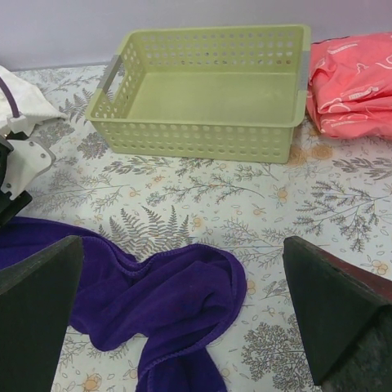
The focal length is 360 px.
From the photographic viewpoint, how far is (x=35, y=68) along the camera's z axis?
0.737 metres

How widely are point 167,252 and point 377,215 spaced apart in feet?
0.838

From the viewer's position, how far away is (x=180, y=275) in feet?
1.259

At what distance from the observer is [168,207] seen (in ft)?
1.586

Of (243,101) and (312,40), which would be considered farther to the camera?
(312,40)

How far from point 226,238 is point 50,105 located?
417 mm

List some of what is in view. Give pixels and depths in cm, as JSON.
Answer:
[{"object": "purple towel", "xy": [177, 295], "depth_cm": 36.1}]

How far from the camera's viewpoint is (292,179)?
1.561 feet

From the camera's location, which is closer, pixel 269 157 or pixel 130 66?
pixel 269 157

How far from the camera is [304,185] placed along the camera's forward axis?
46.8cm

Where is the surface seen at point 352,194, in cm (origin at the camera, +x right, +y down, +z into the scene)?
(19.6, -0.1, 44.9)

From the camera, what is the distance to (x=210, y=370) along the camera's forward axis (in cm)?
35.5

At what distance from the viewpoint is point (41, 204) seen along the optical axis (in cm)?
52.3

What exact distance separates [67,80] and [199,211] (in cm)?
41.4

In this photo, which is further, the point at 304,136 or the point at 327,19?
the point at 327,19

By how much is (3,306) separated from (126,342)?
33.9 centimetres

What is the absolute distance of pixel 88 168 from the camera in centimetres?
54.8

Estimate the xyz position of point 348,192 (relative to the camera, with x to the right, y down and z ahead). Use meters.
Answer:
(0.191, -0.003, 0.451)
